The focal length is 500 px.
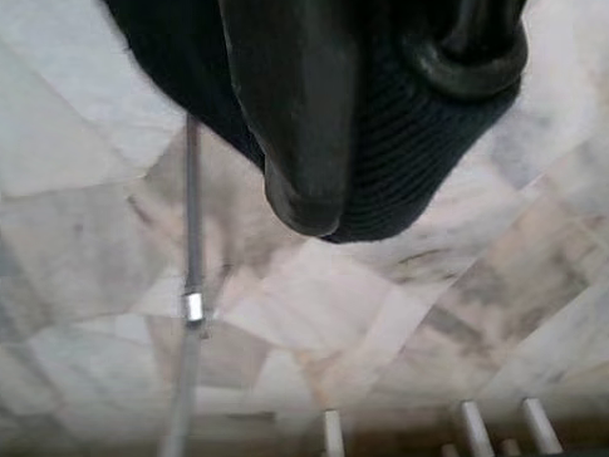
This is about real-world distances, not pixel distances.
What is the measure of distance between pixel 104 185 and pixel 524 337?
1.002m

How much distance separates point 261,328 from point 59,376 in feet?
1.606

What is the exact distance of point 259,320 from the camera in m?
1.087

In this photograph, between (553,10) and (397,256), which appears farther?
(397,256)

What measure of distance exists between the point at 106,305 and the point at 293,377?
47.1 centimetres

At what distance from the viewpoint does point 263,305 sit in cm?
106.0

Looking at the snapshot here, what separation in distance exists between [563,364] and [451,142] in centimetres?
143.8

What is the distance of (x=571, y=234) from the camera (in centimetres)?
99.2

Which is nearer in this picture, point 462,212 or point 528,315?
point 462,212

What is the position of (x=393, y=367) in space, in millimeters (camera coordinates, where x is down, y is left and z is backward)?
(349, -225, -1232)

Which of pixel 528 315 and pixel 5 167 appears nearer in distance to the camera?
pixel 5 167

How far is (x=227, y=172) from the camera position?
2.830 feet

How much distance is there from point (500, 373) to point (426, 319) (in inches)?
13.48

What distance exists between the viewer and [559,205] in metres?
0.944

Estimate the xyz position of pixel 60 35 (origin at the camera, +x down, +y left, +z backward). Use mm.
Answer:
(-261, 330, -717)

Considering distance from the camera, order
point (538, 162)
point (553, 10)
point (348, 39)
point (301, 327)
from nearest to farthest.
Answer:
1. point (348, 39)
2. point (553, 10)
3. point (538, 162)
4. point (301, 327)

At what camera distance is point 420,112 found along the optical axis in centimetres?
6.8

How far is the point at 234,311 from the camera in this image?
3.493 ft

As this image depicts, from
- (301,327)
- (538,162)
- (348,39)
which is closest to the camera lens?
(348,39)

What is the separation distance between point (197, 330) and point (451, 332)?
0.752m

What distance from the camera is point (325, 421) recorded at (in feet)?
4.271

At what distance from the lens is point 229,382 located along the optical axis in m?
1.220

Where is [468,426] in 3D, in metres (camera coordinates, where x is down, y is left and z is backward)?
(0.534, -0.445, -1.297)
